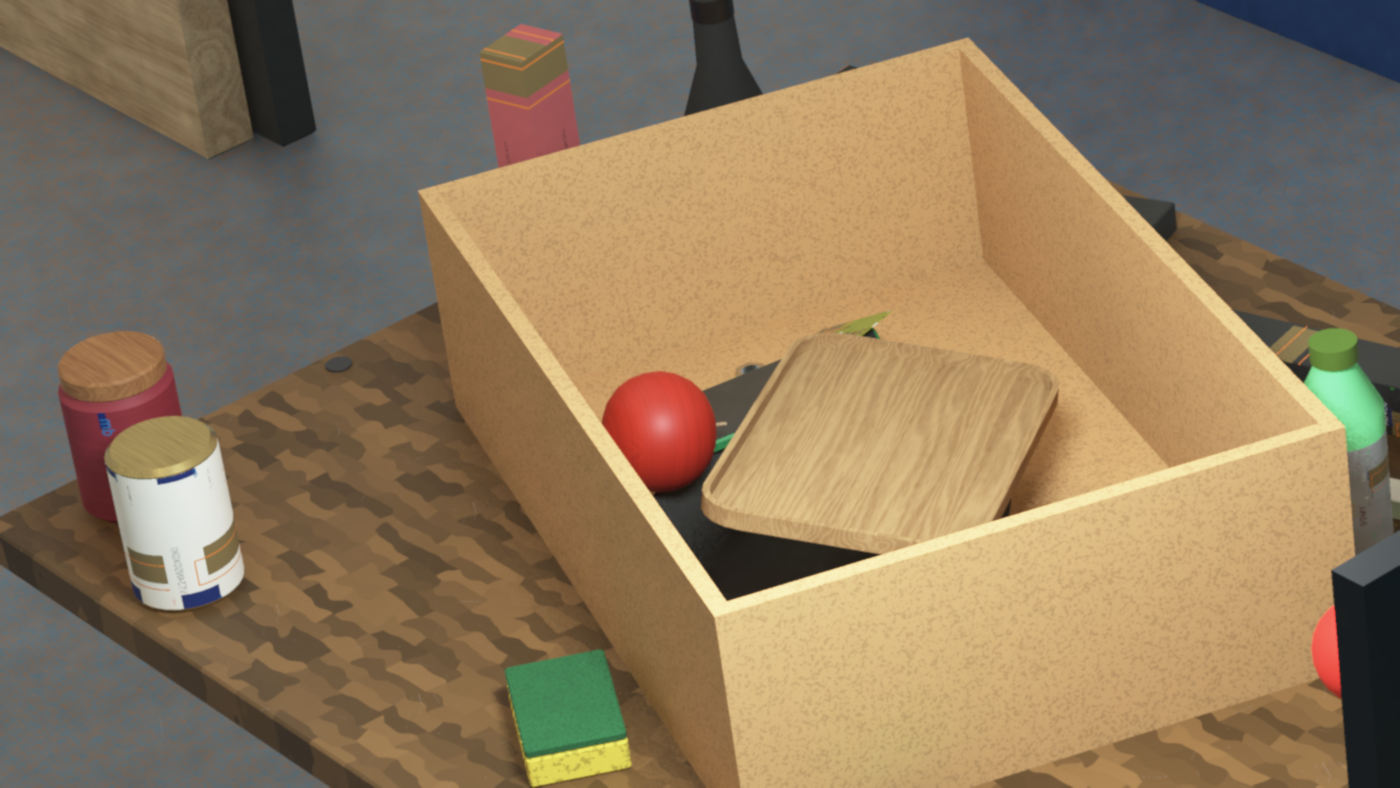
From the camera, how far is the tray seen at <880, 444> in cm? Don't use digits. -> Three hundred thirty centimetres
Depth to the can seen at <174, 514>, please. I need it in cm. Don't use digits. -> Three hundred thirty-eight centimetres
distance camera the coin seen at <338, 364>
I need it in cm. Don't use digits. -> Three hundred sixty-eight centimetres
Can you tell how far the sponge seen at <567, 718> is from the camera in cm? Don't use digits. -> Three hundred twenty-one centimetres
Please determine how far apart the tray seen at <880, 444> and the sponge seen at <567, 718> are. I need it in cm. Don't use digits. -> Twenty-seven centimetres
Estimate how far from the lens the spot at pixel <963, 176> is. I need it in cm. Don't use digits. -> Three hundred sixty-five centimetres
Tell me the distance from the viewpoint to the spot at pixel <1007, 435>. I need it in cm. Don't use digits. -> Three hundred thirty-two centimetres
